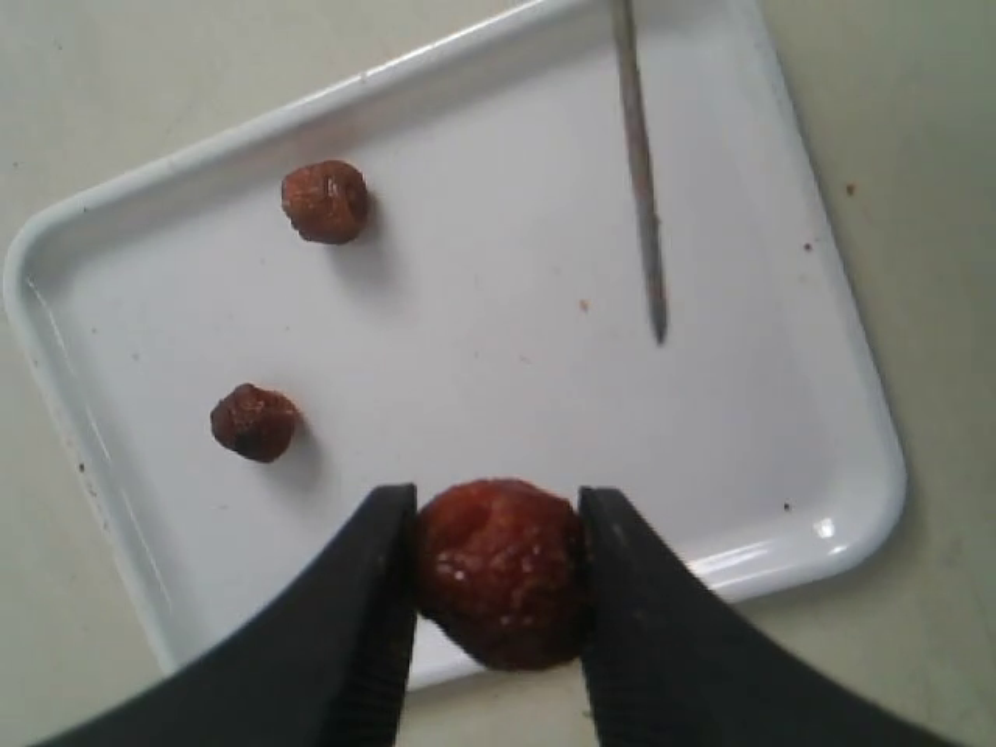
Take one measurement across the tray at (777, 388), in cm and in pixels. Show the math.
Physical span ~ 26.2 cm
Edge pixels: (81, 480), (835, 240)
Apparent span = sqrt((835 - 81)**2 + (480 - 240)**2) = 791 px
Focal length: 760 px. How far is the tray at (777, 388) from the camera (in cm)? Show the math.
Distance = focal length * physical span / apparent span = 760 * 26.2 / 791 = 25.2 cm
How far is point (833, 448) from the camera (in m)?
0.239
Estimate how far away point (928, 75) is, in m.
0.222
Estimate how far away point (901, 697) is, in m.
0.249
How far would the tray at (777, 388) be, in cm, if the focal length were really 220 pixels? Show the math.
Distance = focal length * physical span / apparent span = 220 * 26.2 / 791 = 7.3 cm
